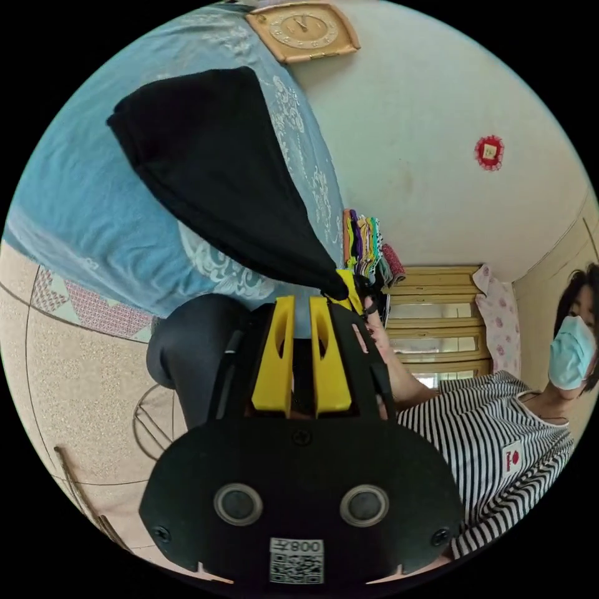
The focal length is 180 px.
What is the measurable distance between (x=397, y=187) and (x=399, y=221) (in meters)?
0.502

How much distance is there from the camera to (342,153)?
110.8cm

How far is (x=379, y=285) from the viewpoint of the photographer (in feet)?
6.764

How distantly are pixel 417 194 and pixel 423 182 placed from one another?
6.63 inches

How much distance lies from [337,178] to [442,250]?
191.8cm

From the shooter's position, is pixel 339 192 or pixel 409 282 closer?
pixel 339 192

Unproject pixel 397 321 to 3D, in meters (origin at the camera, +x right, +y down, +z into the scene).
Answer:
(1.516, 0.238, 2.511)

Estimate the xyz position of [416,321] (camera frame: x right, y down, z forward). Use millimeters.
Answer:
(1799, 237, 2394)

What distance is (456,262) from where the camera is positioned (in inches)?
85.51

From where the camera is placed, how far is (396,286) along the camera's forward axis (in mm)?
2577

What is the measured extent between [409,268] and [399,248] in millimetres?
547

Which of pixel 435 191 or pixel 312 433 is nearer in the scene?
pixel 312 433

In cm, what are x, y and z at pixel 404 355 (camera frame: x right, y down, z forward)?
(159.2, 77.0, 236.8)

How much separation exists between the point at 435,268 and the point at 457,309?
770 millimetres

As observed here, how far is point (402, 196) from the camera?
1404 mm

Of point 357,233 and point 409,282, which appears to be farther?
point 409,282

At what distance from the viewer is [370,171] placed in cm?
122.6

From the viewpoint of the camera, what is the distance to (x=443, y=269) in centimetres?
229.8

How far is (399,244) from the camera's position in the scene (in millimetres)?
2165

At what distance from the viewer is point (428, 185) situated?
1175mm

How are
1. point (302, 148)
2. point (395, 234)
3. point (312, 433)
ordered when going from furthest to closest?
point (395, 234), point (302, 148), point (312, 433)

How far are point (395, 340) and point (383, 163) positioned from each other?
2.427 metres

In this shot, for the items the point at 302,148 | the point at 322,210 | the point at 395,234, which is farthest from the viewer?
the point at 395,234
